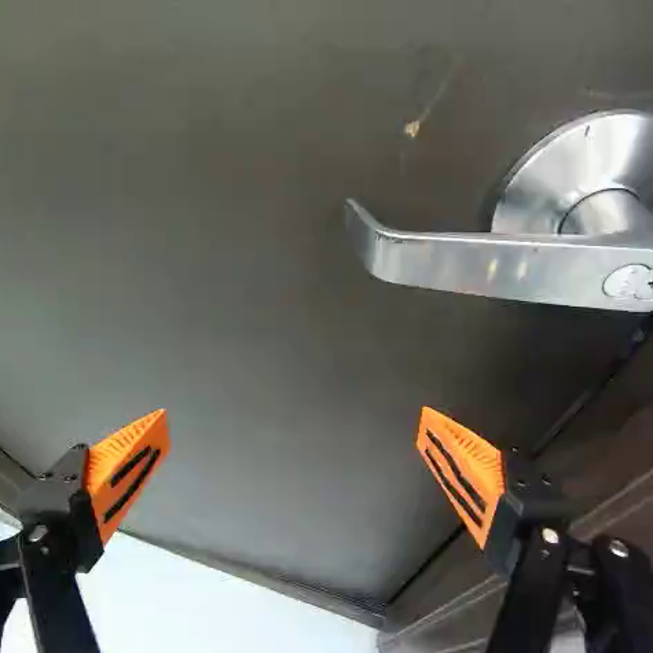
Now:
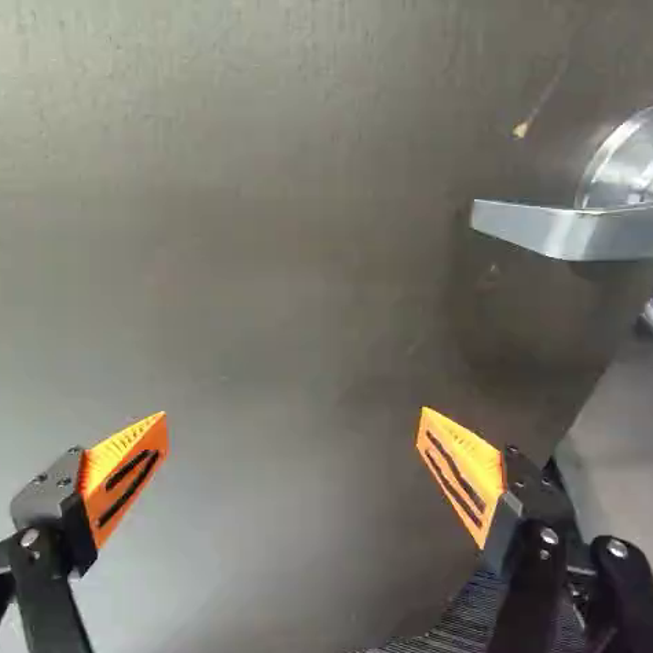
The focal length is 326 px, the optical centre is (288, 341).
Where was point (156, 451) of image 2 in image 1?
on the gripper
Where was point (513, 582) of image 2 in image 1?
on the gripper
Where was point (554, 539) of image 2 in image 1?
on the gripper
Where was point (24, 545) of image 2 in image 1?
on the gripper
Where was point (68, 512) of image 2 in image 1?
on the gripper
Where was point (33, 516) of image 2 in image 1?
on the gripper
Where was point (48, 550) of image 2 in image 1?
on the gripper
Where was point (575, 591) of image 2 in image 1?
on the gripper
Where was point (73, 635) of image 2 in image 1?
on the gripper
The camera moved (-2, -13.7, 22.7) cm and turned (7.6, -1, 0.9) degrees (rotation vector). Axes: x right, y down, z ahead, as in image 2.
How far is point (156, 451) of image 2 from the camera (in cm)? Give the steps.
In image 1: it moves with the camera, so can't triangulate
Depth: about 17.1 cm
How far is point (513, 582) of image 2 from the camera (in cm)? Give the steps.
In image 1: it moves with the camera, so can't triangulate
Depth: about 8.9 cm
